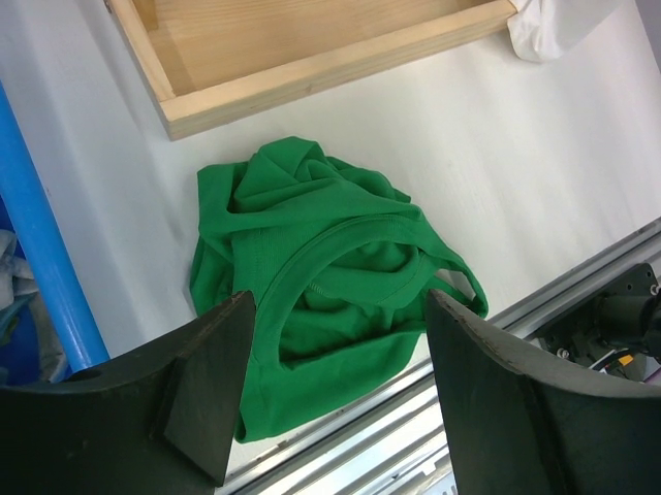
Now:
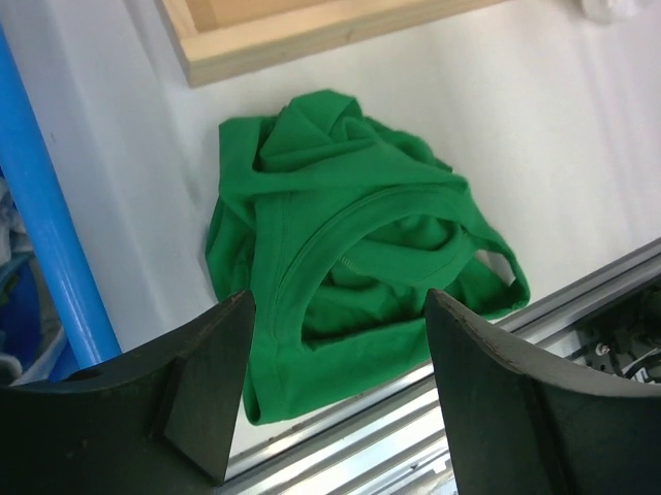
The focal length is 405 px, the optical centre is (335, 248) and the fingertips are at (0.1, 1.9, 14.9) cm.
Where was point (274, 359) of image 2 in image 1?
[256, 379]
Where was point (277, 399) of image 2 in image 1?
[261, 418]
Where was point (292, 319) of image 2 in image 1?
[269, 341]
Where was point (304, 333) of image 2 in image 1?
[282, 354]
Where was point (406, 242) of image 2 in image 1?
[368, 266]
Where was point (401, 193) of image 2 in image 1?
[361, 223]
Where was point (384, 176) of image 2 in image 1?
[345, 209]
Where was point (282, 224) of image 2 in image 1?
[256, 256]
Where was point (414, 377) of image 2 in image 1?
[390, 391]
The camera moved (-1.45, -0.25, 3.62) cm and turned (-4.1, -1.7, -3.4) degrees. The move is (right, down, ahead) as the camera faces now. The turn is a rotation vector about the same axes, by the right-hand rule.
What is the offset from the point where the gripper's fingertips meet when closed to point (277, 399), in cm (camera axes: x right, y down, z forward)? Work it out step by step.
In image 1: (261, 418)
Lens distortion: small
Without the rotation = (261, 418) rotated by (4.1, 1.7, 3.4) degrees = (266, 380)
Disparity in y = 380 − 399 = -19 px
Pixels from centre = 380 − 248 = 132 px
Depth = (focal length × move down − pixels from centre × move ahead) ÷ disparity = (405 × (-0.25) − 132 × 3.62) ÷ (-19) = (-101.25 − 477.84) ÷ (-19) = -579.09 ÷ (-19) = 30.5 cm
Right of the camera = (x − centre x) × depth ÷ focal length = (277 − 335) × 30.5 ÷ 405 = -4.4 cm
Down from the camera = (y − centre y) × depth ÷ focal length = (399 − 248) × 30.5 ÷ 405 = 11.4 cm
Offset = (right, down, depth) − fingertips = (-4.4, 11.4, 30.5) − (0.1, 1.9, 14.9) = (-4.5, 9.5, 15.6) cm
Between the fingers? no
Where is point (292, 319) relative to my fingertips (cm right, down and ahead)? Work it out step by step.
In image 1: (269, 341)
Lens distortion: small
Without the rotation = (269, 341) rotated by (4.1, 1.7, 3.4) degrees = (278, 307)
Disparity in x = 278 − 292 = -14 px
Pixels from centre = 278 − 335 = -57 px
Depth = (focal length × move right − pixels from centre × move ahead) ÷ disparity = (405 × (-1.45) − (-57) × 3.62) ÷ (-14) = (-587.25 − (-206.34)) ÷ (-14) = -380.91 ÷ (-14) = 27.2 cm
Right of the camera = (x − centre x) × depth ÷ focal length = (292 − 335) × 27.2 ÷ 405 = -2.9 cm
Down from the camera = (y − centre y) × depth ÷ focal length = (319 − 248) × 27.2 ÷ 405 = 4.8 cm
Offset = (right, down, depth) − fingertips = (-2.9, 4.8, 27.2) − (0.1, 1.9, 14.9) = (-3.0, 2.9, 12.3) cm
Between the fingers? no
